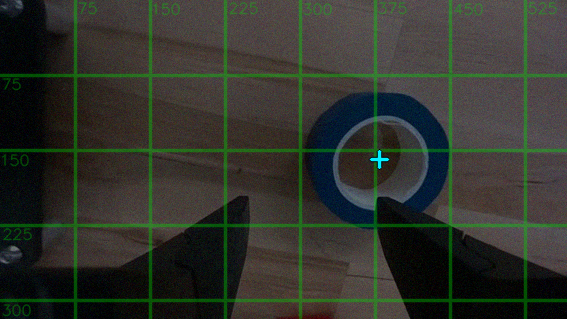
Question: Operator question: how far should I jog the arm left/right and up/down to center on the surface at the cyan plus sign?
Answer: 1.6 inches to the right, 0.2 inches up

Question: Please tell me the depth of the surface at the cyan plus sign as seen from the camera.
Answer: 6.0 inches

